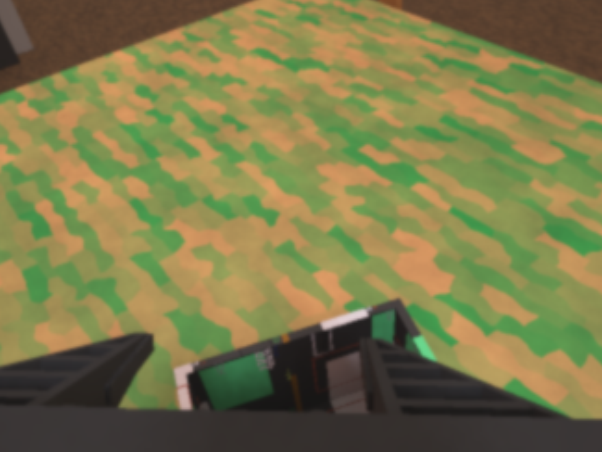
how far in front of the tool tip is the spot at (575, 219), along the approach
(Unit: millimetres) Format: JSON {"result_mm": 295}
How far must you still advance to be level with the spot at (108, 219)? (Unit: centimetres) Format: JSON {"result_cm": 32}
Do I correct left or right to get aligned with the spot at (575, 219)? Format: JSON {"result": "right"}
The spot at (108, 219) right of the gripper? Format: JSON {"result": false}
